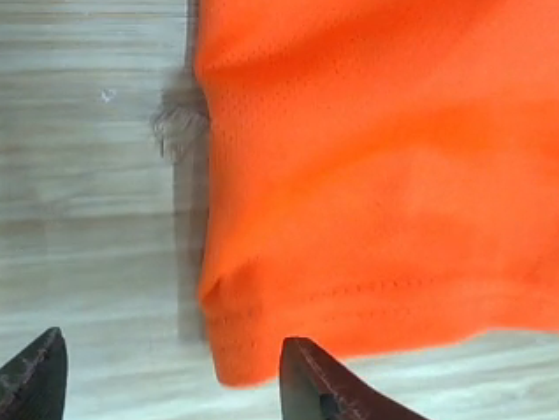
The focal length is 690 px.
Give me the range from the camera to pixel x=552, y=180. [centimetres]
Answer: 19.1 cm.
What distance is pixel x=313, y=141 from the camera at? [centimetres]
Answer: 16.0 cm.
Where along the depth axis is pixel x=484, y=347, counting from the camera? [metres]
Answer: 0.225 m.
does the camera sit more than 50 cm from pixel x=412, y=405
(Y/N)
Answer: N.
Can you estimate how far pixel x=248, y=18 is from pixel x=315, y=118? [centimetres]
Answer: 2.6 cm.
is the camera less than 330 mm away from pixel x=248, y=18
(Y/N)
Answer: Y.
